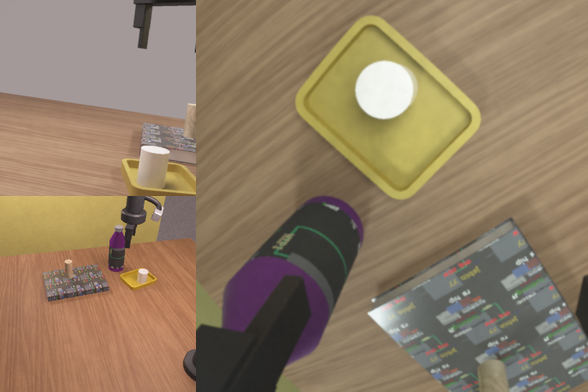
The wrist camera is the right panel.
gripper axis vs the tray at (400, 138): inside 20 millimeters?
no
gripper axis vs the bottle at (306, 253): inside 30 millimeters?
no
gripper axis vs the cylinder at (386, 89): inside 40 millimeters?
no
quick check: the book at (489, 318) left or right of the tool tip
right
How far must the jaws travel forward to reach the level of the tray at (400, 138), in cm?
17 centimeters
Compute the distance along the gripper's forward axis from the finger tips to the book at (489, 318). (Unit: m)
0.15 meters
